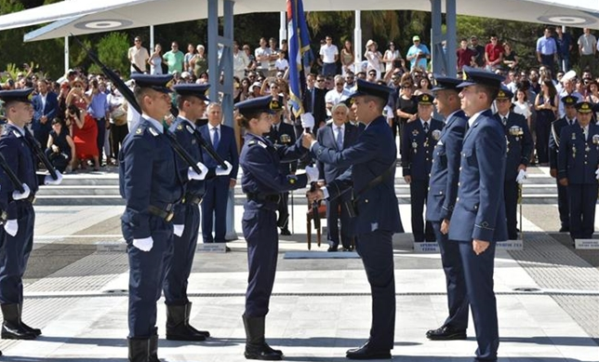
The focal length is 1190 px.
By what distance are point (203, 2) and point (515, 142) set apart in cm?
486

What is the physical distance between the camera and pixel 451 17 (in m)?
16.2

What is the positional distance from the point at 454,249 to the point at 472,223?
166 cm

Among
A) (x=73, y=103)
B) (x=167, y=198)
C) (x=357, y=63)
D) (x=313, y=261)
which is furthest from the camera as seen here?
(x=357, y=63)

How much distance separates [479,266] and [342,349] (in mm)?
1644

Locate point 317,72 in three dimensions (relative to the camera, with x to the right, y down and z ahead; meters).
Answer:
(0.49, -2.94, 32.03)

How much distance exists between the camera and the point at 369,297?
39.6ft

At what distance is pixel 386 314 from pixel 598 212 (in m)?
11.7

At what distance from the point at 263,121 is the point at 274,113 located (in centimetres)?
22

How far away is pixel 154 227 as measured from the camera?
28.1ft

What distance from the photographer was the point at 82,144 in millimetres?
25234

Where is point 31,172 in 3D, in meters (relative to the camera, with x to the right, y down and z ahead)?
(-2.31, -0.07, 10.20)

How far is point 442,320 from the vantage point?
10773mm

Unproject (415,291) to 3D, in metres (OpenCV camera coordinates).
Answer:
(1.21, 1.16, 12.39)

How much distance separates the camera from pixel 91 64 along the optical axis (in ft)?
145

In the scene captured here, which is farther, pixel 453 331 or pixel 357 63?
pixel 357 63

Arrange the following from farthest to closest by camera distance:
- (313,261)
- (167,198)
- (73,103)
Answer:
(73,103)
(313,261)
(167,198)

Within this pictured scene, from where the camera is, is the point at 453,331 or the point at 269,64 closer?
the point at 453,331

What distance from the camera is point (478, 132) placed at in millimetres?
8477

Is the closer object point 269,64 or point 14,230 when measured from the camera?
point 14,230

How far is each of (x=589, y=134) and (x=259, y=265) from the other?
8312mm

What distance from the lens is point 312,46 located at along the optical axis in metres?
45.4

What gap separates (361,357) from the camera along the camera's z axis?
9.27 meters
